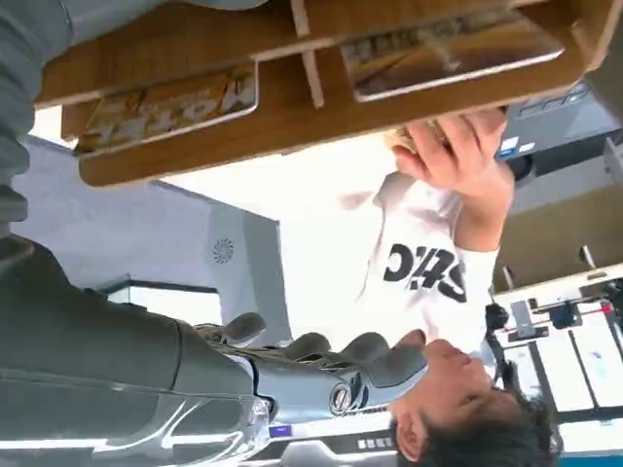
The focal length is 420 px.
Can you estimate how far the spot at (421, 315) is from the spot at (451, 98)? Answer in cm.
The spot at (421, 315) lies at a distance from the spot at (451, 98) of about 63.0 cm.
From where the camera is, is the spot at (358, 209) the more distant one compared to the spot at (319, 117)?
Yes.
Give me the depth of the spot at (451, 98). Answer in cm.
From where the picture was taken, the spot at (451, 98) is about 15.3 cm away.
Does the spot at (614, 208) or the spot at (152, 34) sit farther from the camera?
Of the spot at (614, 208) and the spot at (152, 34), the more distant from the viewpoint is the spot at (614, 208).
